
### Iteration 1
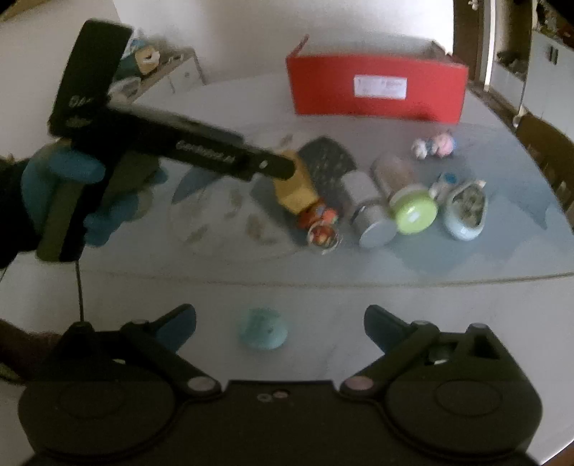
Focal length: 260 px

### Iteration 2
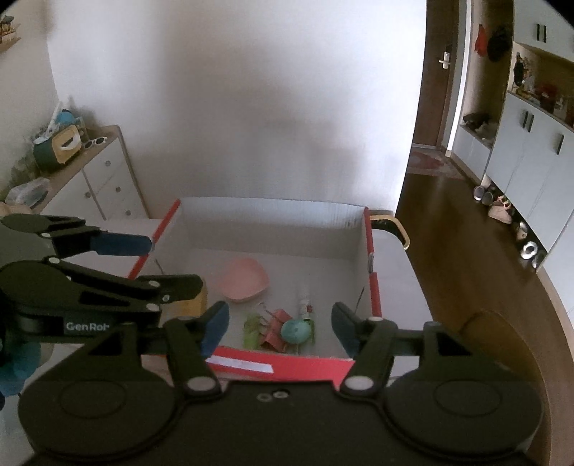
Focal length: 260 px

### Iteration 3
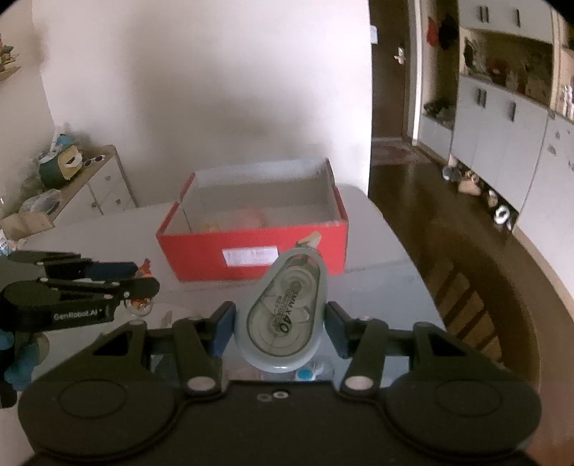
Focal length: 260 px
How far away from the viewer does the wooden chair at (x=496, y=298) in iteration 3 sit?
33.7 cm.
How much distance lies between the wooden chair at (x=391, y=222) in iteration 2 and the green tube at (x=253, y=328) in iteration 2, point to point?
107.0 cm.
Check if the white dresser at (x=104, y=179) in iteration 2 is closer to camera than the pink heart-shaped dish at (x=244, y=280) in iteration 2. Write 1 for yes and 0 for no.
0
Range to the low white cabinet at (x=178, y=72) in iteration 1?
94.5 cm.
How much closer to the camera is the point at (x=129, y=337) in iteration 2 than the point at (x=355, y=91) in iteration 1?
27.4 cm.
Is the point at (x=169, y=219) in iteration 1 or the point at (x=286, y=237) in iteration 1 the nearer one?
The point at (x=286, y=237) in iteration 1.
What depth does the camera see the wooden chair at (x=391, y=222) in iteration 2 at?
121.1 cm.
